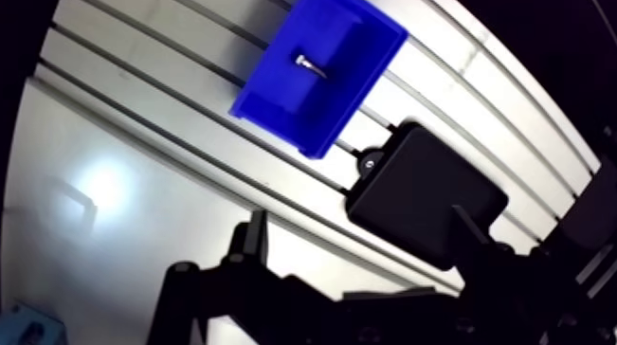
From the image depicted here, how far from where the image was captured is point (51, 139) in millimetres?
388

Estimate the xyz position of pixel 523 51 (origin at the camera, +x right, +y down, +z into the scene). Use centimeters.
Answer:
(91.4, -50.9, 128.3)

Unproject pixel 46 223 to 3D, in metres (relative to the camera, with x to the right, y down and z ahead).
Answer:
(-0.393, 0.076, 0.441)

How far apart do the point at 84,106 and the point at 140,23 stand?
13.0 cm

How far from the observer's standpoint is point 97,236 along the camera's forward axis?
1.490 feet

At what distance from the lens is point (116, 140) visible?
1.299 ft

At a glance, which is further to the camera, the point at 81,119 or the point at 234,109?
the point at 81,119

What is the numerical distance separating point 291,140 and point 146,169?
0.608ft

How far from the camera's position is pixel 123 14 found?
0.351 meters

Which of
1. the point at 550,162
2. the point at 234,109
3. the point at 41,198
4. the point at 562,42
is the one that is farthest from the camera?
the point at 562,42

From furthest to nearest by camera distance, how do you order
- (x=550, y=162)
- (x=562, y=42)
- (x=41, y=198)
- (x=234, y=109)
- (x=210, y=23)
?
1. (x=562, y=42)
2. (x=550, y=162)
3. (x=41, y=198)
4. (x=210, y=23)
5. (x=234, y=109)

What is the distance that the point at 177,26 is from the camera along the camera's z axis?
0.359 metres

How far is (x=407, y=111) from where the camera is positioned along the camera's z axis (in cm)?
41.8

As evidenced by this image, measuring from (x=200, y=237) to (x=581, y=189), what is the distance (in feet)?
1.982

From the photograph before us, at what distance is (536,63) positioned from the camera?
1.309 meters

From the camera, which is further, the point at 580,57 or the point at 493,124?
the point at 580,57

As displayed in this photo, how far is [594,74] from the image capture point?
4.423 feet

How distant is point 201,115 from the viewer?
0.406 metres

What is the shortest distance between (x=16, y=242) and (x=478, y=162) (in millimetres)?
723

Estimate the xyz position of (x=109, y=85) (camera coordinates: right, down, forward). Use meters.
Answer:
(-0.237, -0.105, 0.379)

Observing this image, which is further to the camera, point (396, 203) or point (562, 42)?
point (562, 42)

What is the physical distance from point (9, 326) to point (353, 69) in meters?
0.707

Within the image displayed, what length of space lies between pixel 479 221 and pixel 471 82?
0.203m
